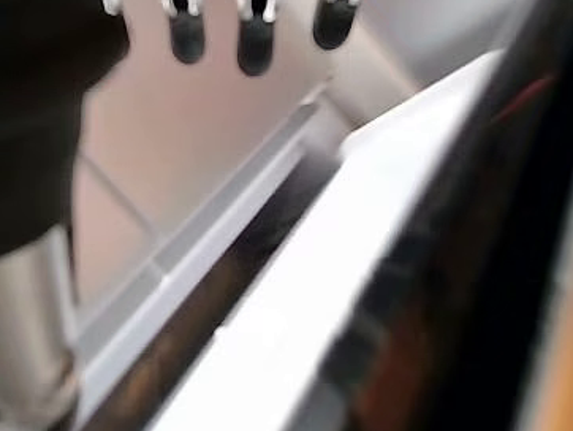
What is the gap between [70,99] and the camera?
0.060 meters

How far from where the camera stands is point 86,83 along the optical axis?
0.205ft

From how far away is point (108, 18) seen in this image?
64 mm

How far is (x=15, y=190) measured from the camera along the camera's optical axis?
0.198 feet

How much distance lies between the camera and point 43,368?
8.1 centimetres

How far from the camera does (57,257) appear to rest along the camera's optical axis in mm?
77

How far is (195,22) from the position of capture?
16.9 centimetres

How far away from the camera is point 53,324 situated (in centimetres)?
8.1

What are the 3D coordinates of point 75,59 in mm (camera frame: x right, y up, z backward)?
(-27, 20, -59)

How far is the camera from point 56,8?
0.056m

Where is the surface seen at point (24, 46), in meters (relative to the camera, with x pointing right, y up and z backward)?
(-0.030, 0.020, -0.053)
